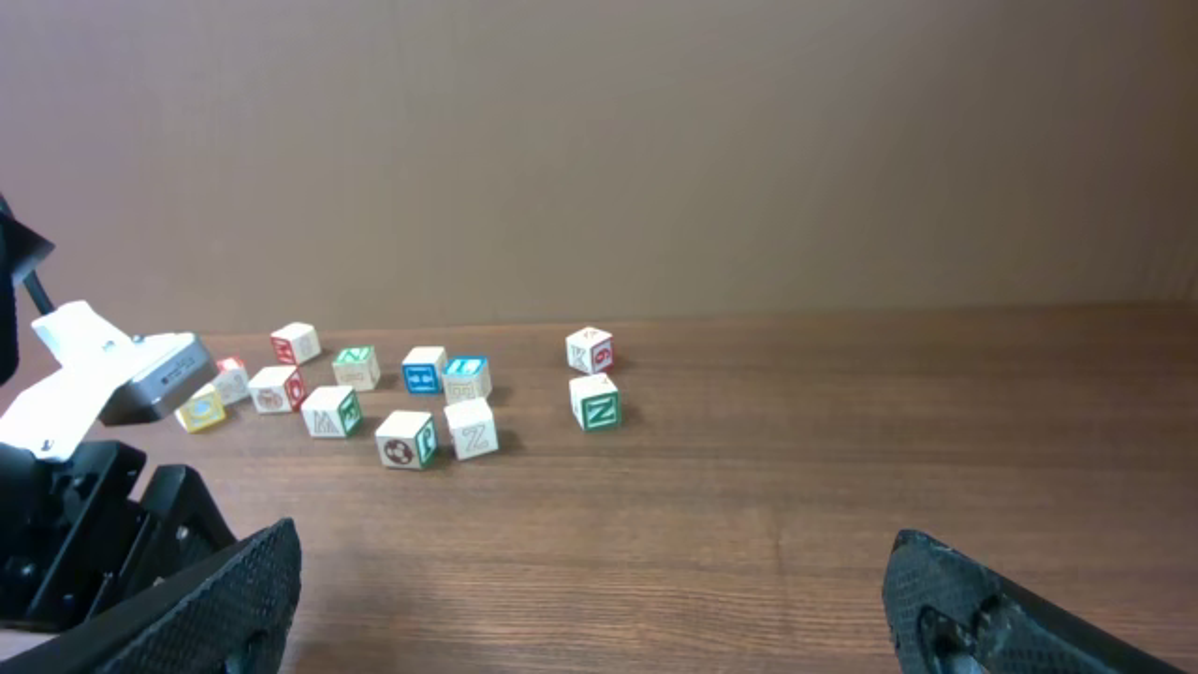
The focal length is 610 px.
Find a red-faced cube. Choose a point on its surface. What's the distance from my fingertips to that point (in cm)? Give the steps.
Where the fingertips would meet: pixel (592, 558), depth ≈ 9.5 cm
Red-faced cube: pixel (588, 345), depth ≈ 52.2 cm
Ahead = object depth − fingertip depth = 52.2 − 9.5 = 42.7 cm
Right of the fingertips ≈ -0.4 cm
Down from the fingertips ≈ -2.6 cm
Straight-line distance = √(ahead² + right² + down²) = √(42.7² + (-0.4)² + (-2.6)²) = 42.8 cm
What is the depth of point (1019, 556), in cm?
31.7
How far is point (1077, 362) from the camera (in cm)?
49.1
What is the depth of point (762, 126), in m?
0.546
